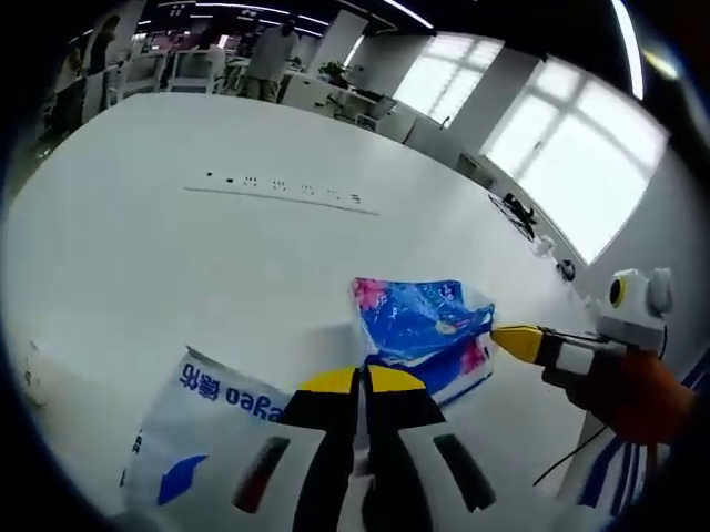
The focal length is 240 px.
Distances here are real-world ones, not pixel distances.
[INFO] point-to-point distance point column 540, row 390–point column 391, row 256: 0.341 metres.
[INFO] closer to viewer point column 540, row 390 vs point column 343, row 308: Point column 343, row 308.
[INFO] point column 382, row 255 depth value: 0.299 metres.
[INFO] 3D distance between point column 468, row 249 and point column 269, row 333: 0.415 metres.
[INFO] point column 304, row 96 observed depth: 2.272 metres.
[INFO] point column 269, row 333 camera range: 0.168 metres.
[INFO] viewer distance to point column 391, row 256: 0.306 metres.
